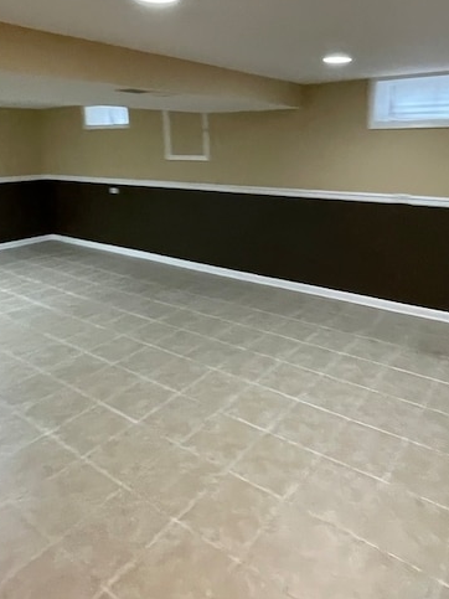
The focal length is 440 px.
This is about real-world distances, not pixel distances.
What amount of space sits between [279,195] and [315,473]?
2.89 m

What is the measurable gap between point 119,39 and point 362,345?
260 cm

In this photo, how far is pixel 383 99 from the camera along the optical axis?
3.53 m

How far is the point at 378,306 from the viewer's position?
401cm

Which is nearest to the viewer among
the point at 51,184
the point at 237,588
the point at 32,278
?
the point at 237,588

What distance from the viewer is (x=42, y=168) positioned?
6.74 m

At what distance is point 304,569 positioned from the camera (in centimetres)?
176

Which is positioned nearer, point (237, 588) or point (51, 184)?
point (237, 588)

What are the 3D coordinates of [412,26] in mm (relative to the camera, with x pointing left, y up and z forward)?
(-885, 1292, 1843)

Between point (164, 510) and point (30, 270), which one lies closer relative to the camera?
point (164, 510)

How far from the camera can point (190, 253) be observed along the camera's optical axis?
5371mm

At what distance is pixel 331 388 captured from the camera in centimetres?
283

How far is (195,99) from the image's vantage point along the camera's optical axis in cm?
337

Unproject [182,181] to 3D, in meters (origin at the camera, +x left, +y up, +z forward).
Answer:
(0.47, 1.42, 5.19)

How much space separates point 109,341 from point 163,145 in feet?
8.87

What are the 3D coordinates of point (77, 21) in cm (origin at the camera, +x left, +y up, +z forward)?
(66, 127, 195)

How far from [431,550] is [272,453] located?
0.81 metres

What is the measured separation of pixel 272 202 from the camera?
4.46 m

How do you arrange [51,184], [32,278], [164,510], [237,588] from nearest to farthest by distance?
1. [237,588]
2. [164,510]
3. [32,278]
4. [51,184]

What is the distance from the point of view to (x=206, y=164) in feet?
16.2

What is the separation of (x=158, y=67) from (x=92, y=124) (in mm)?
3605

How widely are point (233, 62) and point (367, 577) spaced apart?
9.47ft
